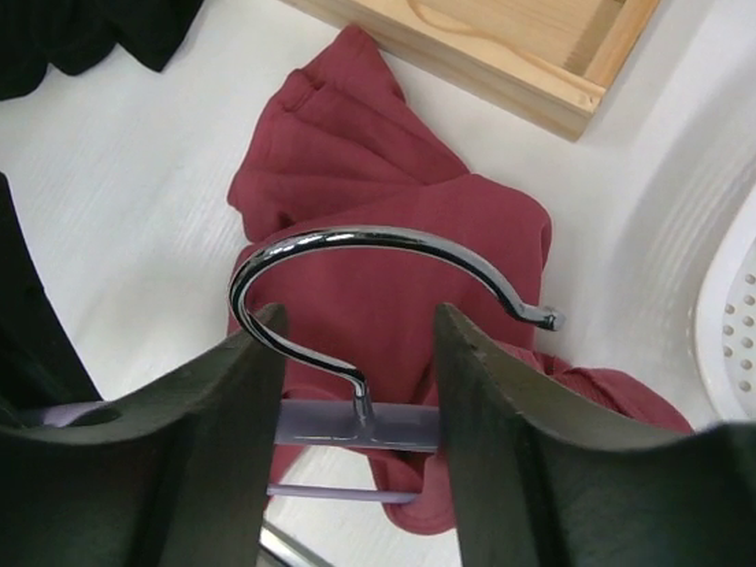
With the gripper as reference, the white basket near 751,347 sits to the right.
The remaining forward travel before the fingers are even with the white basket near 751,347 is 2.7 inches.
